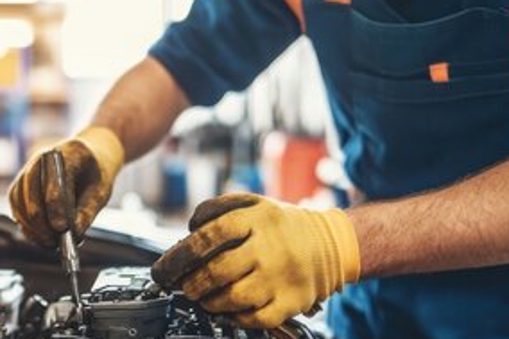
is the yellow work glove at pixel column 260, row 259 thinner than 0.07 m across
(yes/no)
No
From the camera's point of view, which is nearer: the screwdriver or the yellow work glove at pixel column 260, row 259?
The yellow work glove, I think.
